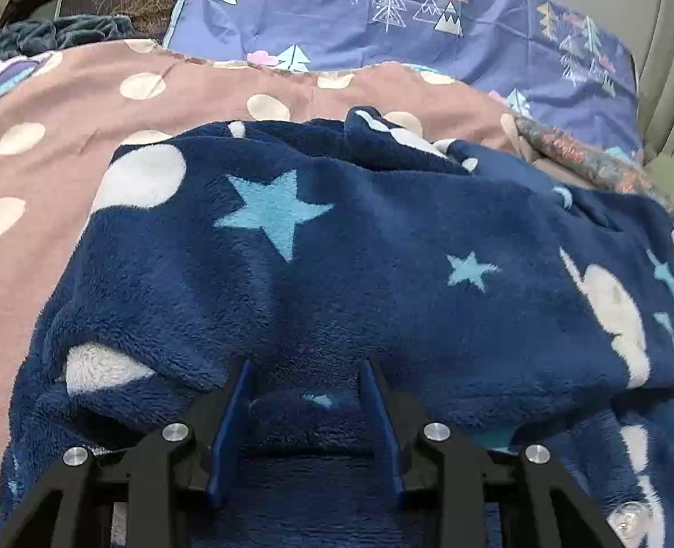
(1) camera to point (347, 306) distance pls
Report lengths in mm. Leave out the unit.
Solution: 128
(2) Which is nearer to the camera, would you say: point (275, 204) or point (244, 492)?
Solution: point (244, 492)
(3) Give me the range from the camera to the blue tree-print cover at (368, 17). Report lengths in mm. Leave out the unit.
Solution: 700
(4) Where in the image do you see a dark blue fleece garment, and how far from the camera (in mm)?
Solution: (368, 253), 145 millimetres
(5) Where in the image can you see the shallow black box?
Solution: Not in the image.
